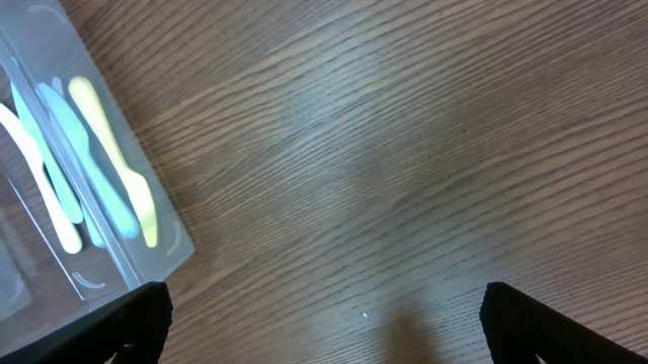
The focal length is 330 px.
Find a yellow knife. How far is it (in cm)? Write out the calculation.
Location: (82, 90)
Opposite edges: (77, 77), (157, 234)
Size in pixels = √((157 - 77)² + (234 - 77)²) = 176 px
Physical size ≈ 16.6 cm
Distance = focal length × physical size / size in pixels = 330 × 16.6 / 176 = 31.1 cm
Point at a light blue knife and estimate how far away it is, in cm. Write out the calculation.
Location: (123, 216)
Opposite edges: (47, 85), (134, 237)
Size in pixels = √((134 - 47)² + (237 - 85)²) = 175 px
Physical size ≈ 17.0 cm
Distance = focal length × physical size / size in pixels = 330 × 17.0 / 175 = 32.1 cm
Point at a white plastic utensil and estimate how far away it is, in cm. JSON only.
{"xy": [66, 232], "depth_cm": 34.3}
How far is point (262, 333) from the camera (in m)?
0.336
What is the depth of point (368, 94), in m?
0.278
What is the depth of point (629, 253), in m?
0.265
